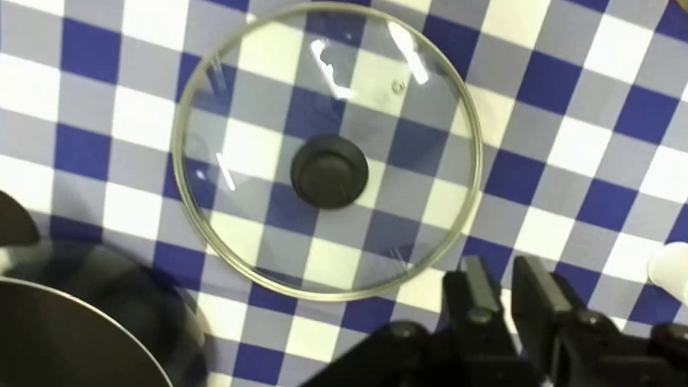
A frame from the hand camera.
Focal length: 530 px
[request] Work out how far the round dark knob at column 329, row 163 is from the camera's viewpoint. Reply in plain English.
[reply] The camera is separated from the round dark knob at column 329, row 163 by 39.0 cm.
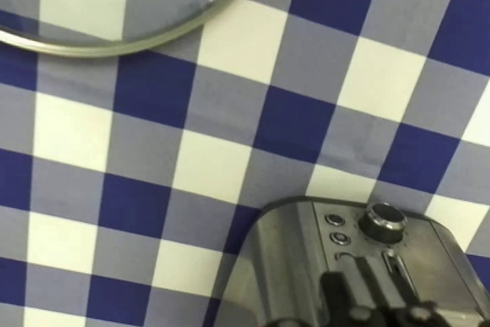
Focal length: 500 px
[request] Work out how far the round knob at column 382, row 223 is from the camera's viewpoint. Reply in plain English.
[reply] The camera is separated from the round knob at column 382, row 223 by 29.1 cm.
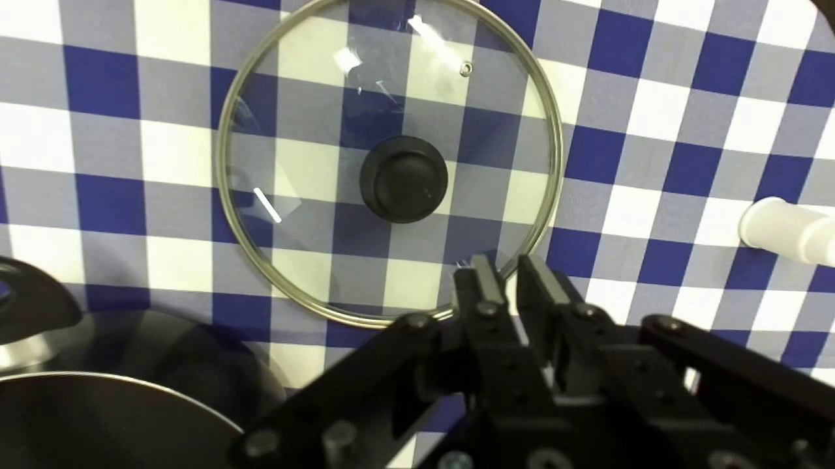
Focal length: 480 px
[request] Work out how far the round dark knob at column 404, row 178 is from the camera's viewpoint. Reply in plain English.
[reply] The camera is separated from the round dark knob at column 404, row 178 by 30.4 cm.
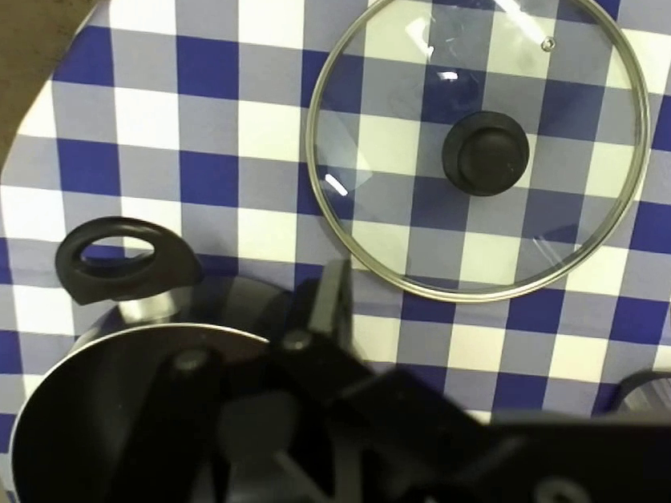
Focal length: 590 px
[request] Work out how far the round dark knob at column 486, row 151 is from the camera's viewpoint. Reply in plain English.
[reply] The camera is separated from the round dark knob at column 486, row 151 by 38.6 cm.
